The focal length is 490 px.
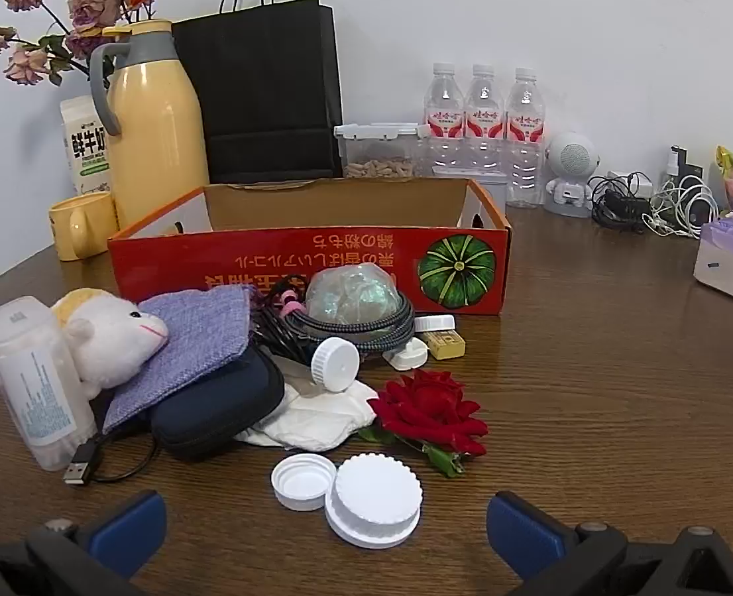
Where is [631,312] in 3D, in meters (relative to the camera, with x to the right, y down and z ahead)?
(0.239, 0.005, 0.400)

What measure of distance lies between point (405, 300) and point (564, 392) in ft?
0.404

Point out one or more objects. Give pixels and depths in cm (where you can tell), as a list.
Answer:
- purple cloth pouch (189,358): 25.1 cm
- plush toy (116,335): 25.2 cm
- dark case (222,408): 22.8 cm
- clear cotton-swab box (36,381)
- red cardboard box (308,262): 37.9 cm
- red rose (427,408): 22.4 cm

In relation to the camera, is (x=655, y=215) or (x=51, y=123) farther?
(x=51, y=123)

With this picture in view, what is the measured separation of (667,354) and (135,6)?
0.717 meters

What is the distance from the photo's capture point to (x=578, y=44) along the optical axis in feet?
2.249

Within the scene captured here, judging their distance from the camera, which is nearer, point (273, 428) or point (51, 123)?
point (273, 428)

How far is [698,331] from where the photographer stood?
36.9 cm

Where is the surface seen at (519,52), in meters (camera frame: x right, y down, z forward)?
(0.252, -0.407, 0.709)

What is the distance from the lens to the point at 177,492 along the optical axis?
215mm

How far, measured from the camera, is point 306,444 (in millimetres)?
238

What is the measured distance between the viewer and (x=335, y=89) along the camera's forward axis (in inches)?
28.11

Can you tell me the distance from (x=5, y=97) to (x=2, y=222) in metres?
0.305

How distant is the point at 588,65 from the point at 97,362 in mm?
811

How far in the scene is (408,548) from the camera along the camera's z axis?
186 millimetres

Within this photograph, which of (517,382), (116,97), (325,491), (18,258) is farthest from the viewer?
(18,258)

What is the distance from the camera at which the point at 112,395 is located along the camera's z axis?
267 millimetres

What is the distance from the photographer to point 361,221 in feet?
1.952
